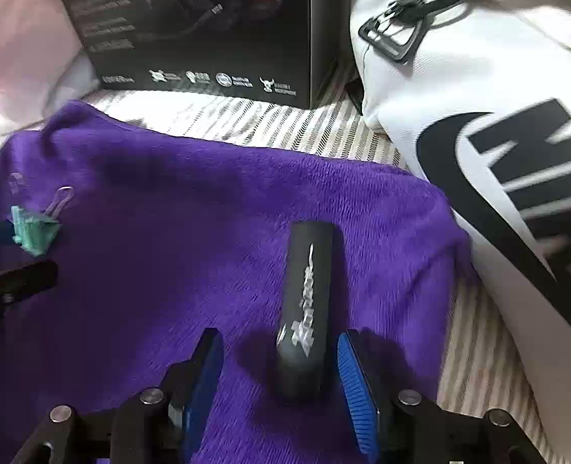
- The spot at (161, 50) is how far from the camera, in centimetres? Number only.
= 20
- How far is the spot at (419, 287) from me, looking through this camera, in centimetres? Number only.
= 12
- Of the spot at (276, 295) and the spot at (406, 439), which one is farther from the camera?
= spot at (276, 295)
- Tell me the distance from the viewpoint to the spot at (518, 142). Measure in centimetres. Number only.
= 9
- Give the depth of the spot at (319, 211) relative to the camera. Measure in centimetres. Number only.
= 15
- Along the viewing direction, how far away is the spot at (33, 337), in centimetres? Number only.
= 13
- If I drew a straight line from the spot at (276, 295) to the spot at (518, 142), how long would it be, in centimetres? Number only.
= 12
